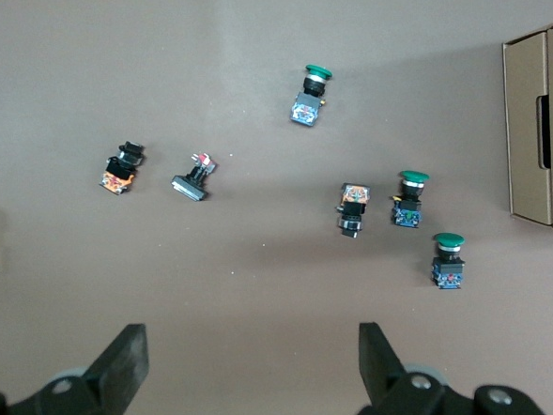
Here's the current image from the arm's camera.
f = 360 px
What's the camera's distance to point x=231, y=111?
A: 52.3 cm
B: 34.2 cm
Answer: A
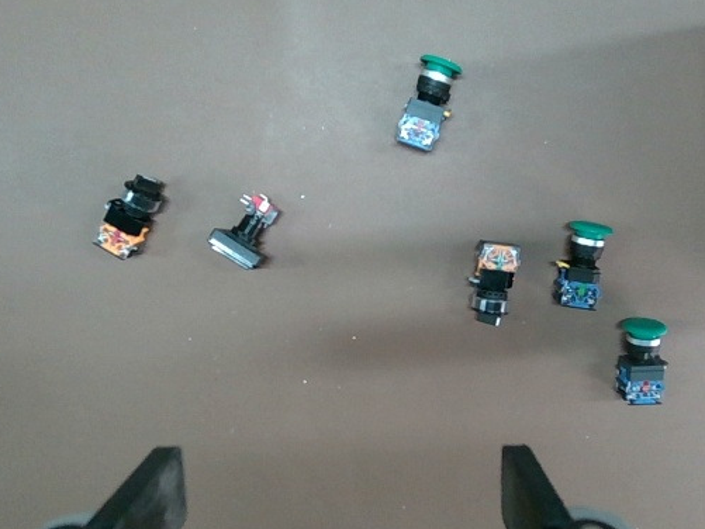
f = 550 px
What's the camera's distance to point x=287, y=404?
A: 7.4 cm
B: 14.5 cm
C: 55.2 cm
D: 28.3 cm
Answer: C
